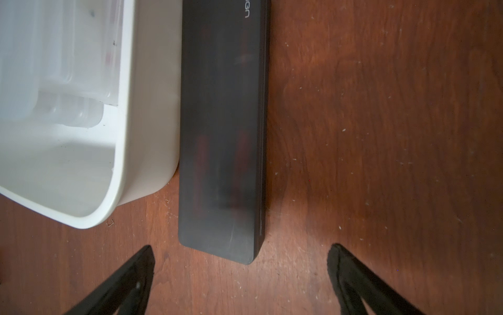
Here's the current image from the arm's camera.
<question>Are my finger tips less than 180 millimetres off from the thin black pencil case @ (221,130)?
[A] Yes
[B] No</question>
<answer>[A] Yes</answer>
